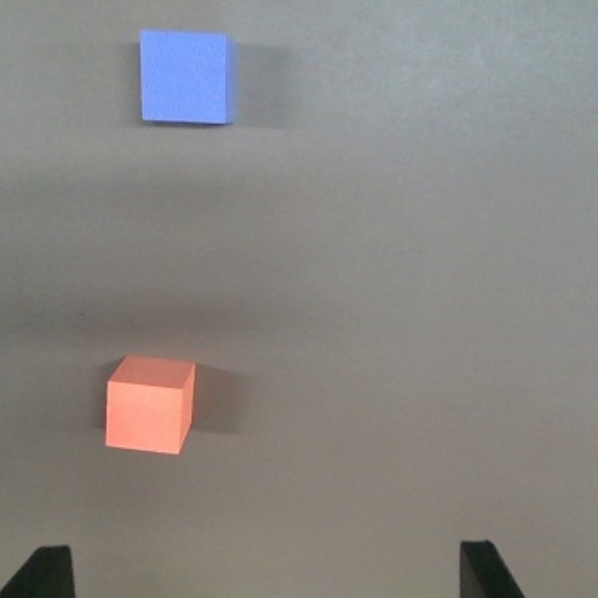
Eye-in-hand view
If I draw an arrow from the gripper to the blue block @ (x=188, y=66), does it point right or left?
Left.
A gripper heading camera-left to come level with the blue block @ (x=188, y=66) halts here. Which error is this, stopped short or overshot?
Stopped short.
